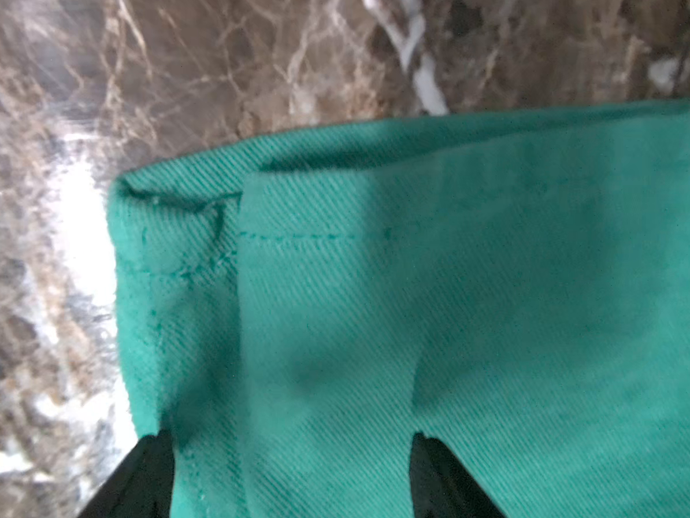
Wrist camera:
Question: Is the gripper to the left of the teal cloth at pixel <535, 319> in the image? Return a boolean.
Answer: true

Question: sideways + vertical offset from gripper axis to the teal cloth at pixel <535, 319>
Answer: right: 63 mm / up: 22 mm

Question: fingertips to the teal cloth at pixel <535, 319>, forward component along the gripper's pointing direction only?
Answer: 22 mm

